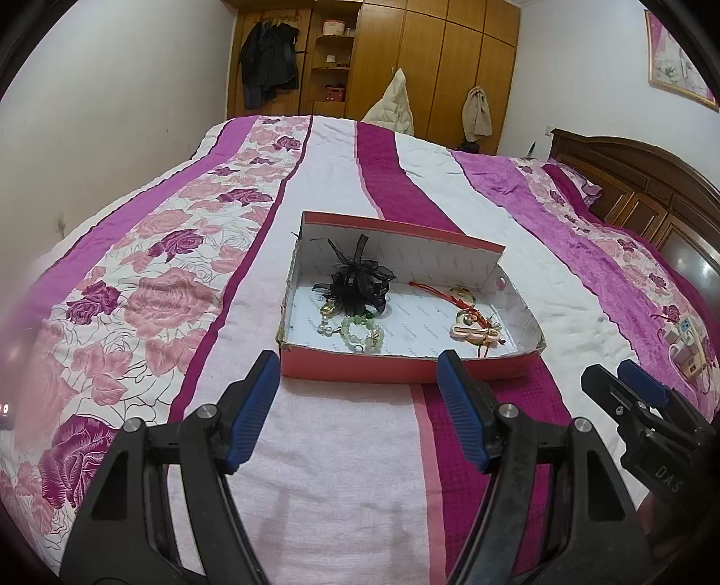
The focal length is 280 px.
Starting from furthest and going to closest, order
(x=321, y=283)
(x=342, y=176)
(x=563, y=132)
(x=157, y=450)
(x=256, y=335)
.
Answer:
(x=563, y=132), (x=342, y=176), (x=321, y=283), (x=256, y=335), (x=157, y=450)

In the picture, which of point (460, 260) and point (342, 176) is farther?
point (342, 176)

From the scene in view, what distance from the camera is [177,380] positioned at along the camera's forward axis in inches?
7.78

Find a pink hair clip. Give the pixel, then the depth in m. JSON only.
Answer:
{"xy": [475, 332], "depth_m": 0.297}

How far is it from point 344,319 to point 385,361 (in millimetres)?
91

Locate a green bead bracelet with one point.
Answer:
(360,335)

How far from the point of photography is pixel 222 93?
220.5 centimetres

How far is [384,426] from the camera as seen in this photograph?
0.204m

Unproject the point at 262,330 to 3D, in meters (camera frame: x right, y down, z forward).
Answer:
(-0.093, 0.044, 0.264)

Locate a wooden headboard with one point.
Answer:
[653, 198]

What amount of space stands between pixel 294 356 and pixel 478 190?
0.990m

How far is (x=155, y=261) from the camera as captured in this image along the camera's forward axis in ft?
1.021

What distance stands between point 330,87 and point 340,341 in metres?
2.768

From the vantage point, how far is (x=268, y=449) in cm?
17.2

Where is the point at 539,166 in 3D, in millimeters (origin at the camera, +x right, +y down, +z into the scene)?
(1101, -720, 1274)

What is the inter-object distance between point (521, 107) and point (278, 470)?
2.938 meters

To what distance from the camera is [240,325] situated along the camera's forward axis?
26.4 centimetres

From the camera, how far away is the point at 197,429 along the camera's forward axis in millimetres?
61

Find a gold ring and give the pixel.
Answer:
[450,295]

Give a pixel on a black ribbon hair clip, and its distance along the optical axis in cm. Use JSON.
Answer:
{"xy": [356, 284], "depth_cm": 29.0}

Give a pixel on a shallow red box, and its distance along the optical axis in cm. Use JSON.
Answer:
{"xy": [360, 370], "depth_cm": 22.0}

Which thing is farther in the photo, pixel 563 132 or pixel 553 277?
pixel 563 132

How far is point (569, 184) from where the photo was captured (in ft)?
3.720
